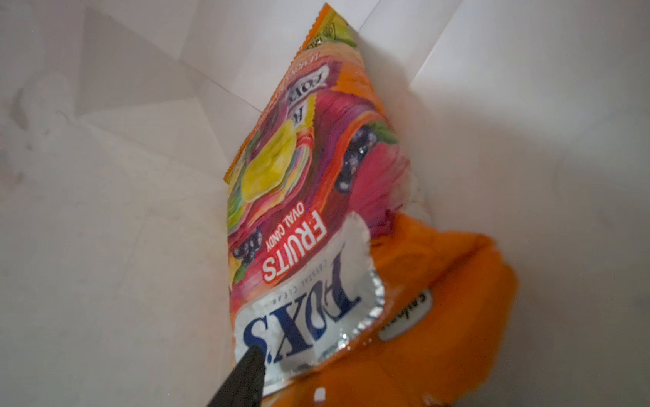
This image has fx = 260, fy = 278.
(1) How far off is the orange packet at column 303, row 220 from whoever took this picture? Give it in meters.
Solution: 0.108 m
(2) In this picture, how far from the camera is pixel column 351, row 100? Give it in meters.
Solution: 0.107 m
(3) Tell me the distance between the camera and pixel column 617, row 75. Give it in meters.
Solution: 0.077 m
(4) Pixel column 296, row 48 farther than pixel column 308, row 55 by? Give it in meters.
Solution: 0.026 m
